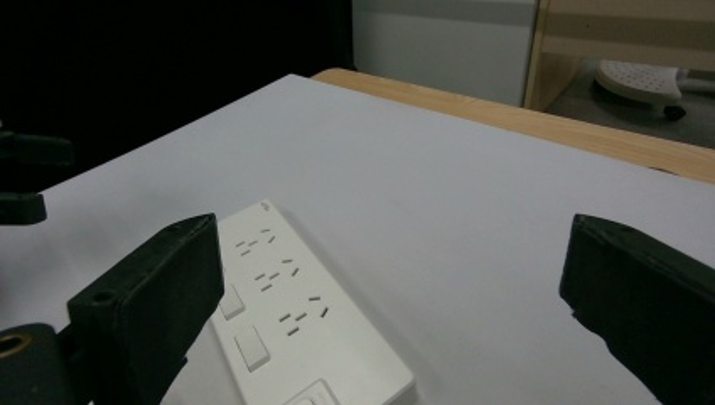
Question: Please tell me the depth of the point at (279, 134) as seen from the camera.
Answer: 49.1 centimeters

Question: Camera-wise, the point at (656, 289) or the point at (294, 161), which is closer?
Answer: the point at (656, 289)

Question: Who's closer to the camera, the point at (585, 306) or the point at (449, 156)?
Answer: the point at (585, 306)

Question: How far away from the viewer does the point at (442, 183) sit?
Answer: 36.6 centimeters

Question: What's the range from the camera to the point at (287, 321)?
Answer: 24.0 centimeters

